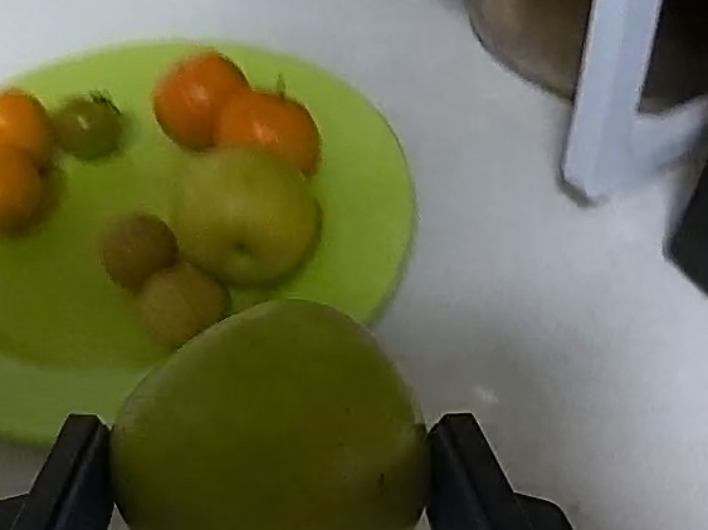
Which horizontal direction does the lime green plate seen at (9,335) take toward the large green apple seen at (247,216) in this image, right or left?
Right.
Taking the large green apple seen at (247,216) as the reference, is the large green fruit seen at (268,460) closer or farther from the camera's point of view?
Closer.
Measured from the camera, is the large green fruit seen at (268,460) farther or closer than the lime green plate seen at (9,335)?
Closer.
